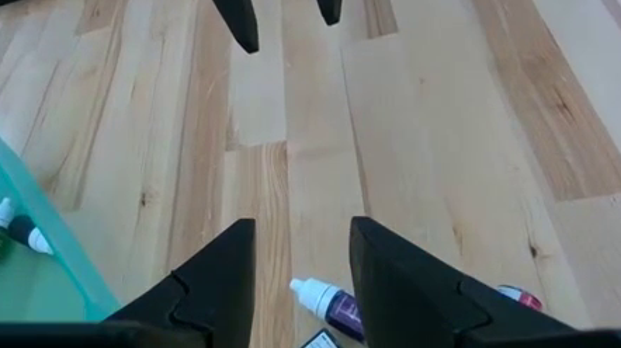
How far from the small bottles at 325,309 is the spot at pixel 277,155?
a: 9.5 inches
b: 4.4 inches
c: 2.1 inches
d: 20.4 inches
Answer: b: 4.4 inches
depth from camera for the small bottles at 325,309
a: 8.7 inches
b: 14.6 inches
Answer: a: 8.7 inches
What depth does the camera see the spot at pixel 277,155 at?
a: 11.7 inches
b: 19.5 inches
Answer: a: 11.7 inches
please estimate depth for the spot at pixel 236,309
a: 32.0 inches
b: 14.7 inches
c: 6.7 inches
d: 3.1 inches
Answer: d: 3.1 inches
